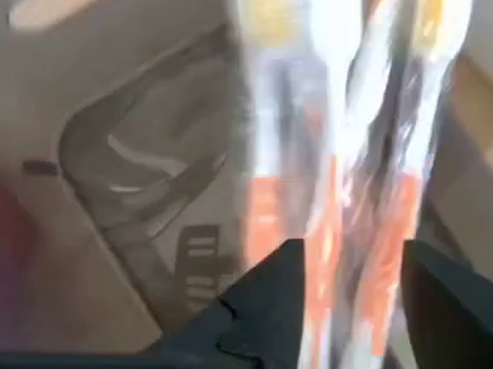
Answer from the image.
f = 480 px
the grey bin at (x=51, y=143) left/right of gripper - Left.
fingertip plane to the orange-and-white wrapped toothbrush at (x=340, y=98) - 0.024 m.
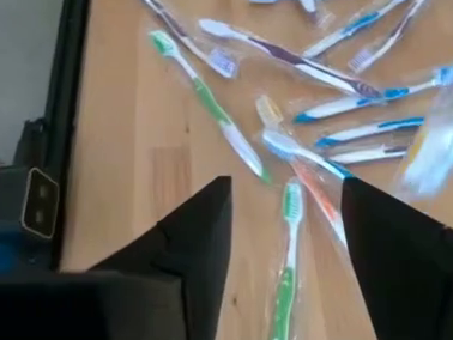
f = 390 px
fingertip plane to the green toothbrush at (x=287, y=289) - 0.135 m.
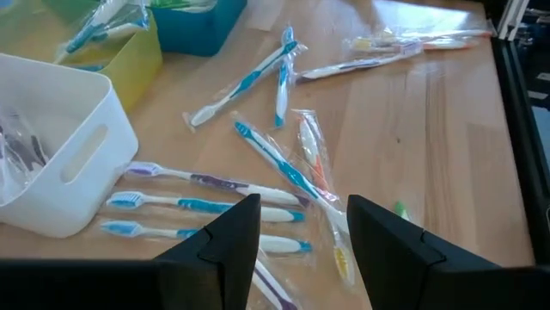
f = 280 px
fingertip plane to the white rectangular bin at (x=47, y=145) - 0.186 m.
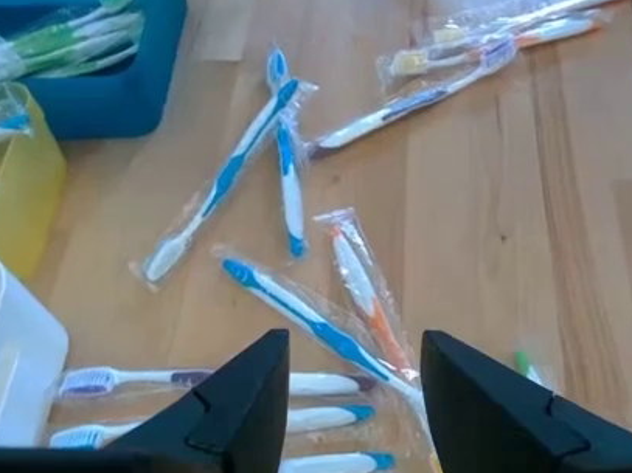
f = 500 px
fingertip plane to the scattered toothbrushes at (x=303, y=315) - 0.181 m.
